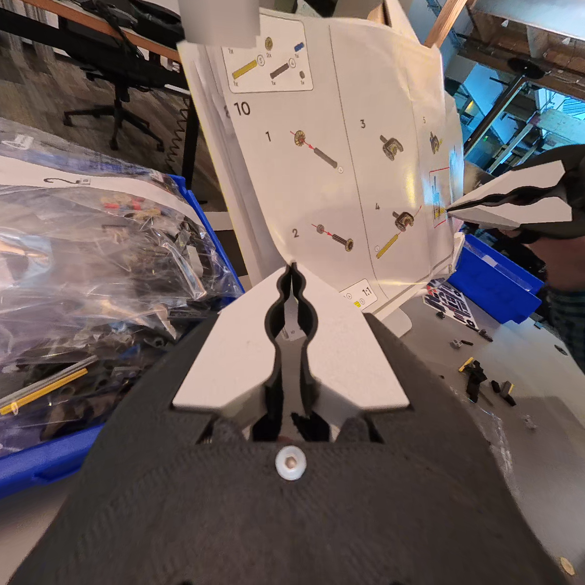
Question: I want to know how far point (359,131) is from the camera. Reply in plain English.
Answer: From where the picture was taken, point (359,131) is about 17.0 centimeters away.

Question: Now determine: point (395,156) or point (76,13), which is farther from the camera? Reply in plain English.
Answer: Comparing point (76,13) and point (395,156), the more distant object is point (76,13).

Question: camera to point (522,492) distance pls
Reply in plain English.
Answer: The image puts point (522,492) at a depth of 31.4 centimeters.

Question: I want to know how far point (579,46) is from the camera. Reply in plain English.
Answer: Relative to the camera, point (579,46) sits at a depth of 447.8 centimeters.

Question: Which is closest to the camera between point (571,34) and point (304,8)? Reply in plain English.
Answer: For point (571,34) versus point (304,8), closer to the camera is point (304,8).

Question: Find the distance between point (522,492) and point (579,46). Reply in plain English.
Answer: Measured in 3D, the distance from point (522,492) to point (579,46) is 802.2 centimeters.

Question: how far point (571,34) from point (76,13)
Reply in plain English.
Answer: The distance from point (571,34) to point (76,13) is 473.1 centimeters.

